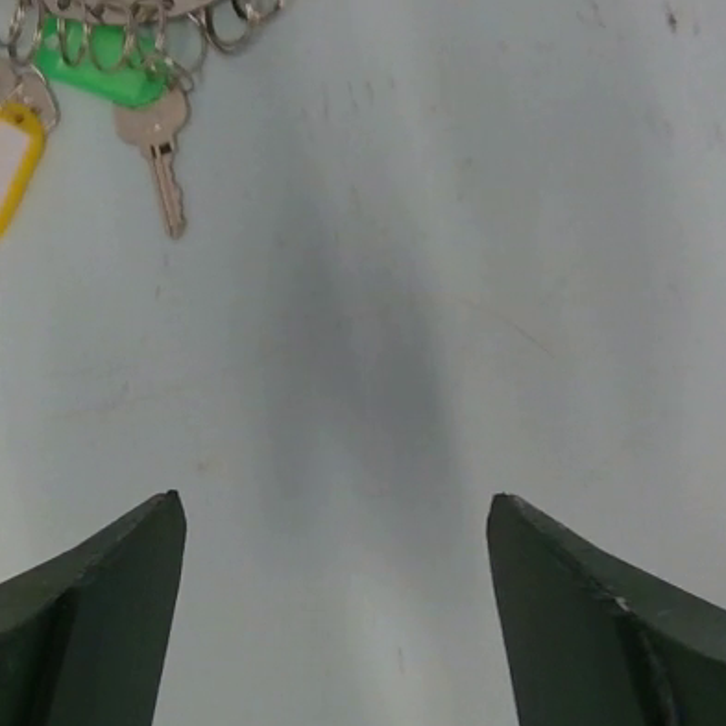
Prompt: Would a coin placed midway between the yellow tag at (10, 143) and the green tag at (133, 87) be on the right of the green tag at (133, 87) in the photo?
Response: no

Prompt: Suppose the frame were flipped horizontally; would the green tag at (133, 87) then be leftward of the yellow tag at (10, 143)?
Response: yes

